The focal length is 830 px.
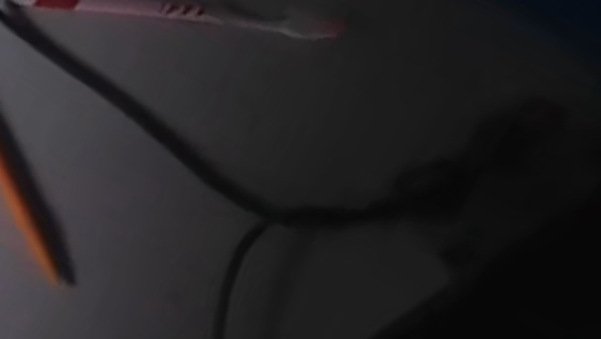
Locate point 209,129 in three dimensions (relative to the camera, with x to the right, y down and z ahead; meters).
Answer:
(-0.045, -0.020, 0.410)

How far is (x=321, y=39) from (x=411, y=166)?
8.8 cm

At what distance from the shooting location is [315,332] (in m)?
0.372

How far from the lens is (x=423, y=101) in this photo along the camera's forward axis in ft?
1.427

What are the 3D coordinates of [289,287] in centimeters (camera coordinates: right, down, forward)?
(-0.5, 5.3, 38.0)

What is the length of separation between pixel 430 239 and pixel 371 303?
0.136ft

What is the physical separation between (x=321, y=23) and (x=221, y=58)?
0.191 feet

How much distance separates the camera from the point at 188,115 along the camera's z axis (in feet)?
1.347

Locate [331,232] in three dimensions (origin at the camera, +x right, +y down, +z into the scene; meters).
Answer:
(0.013, 0.029, 0.394)

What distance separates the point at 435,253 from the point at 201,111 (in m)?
0.130

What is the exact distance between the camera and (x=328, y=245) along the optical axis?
39.1 centimetres

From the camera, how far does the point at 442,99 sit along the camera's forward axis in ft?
1.430

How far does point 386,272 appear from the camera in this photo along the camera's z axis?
38.8cm

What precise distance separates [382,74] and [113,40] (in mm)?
138

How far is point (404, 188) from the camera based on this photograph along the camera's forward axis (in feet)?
1.320

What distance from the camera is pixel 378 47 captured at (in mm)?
451

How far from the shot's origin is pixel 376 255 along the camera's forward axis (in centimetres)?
39.1

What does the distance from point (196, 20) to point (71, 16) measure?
0.211ft
